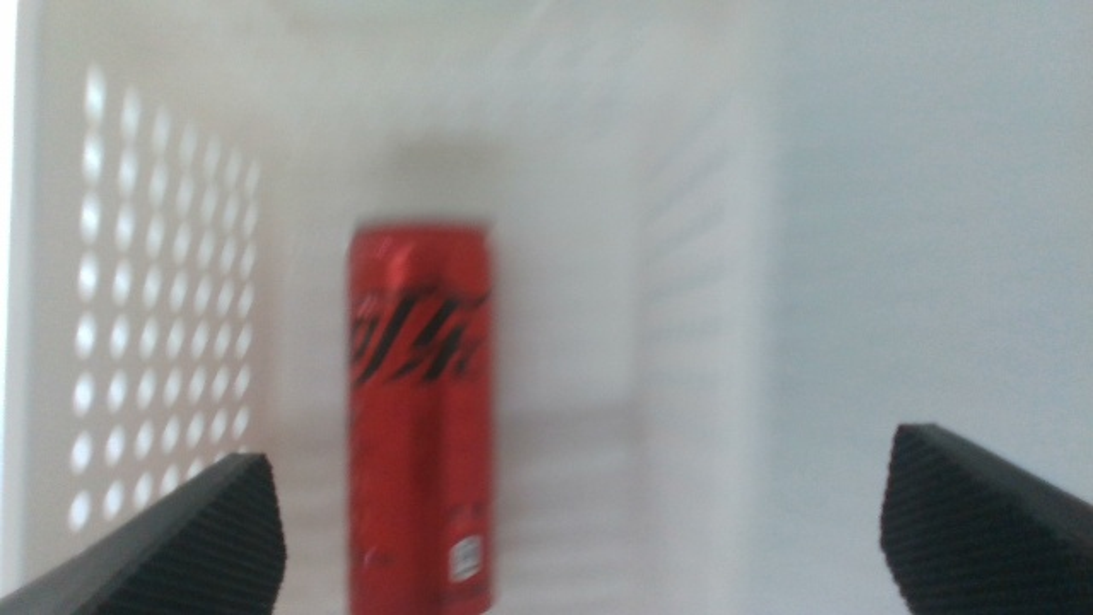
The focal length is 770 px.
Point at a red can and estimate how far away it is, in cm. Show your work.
Pixel: (419, 419)
Edge pixels: (349, 418), (492, 418)
Size in pixels = 492 - 349 = 143 px
Real size ~ 4.9 cm
Distance = focal length * real size / size in pixels = 770 * 4.9 / 143 = 26.4 cm
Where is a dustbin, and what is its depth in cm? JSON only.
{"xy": [139, 344], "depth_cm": 22.7}
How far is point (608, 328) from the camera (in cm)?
32.0
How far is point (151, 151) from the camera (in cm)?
23.3
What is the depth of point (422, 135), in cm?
31.5
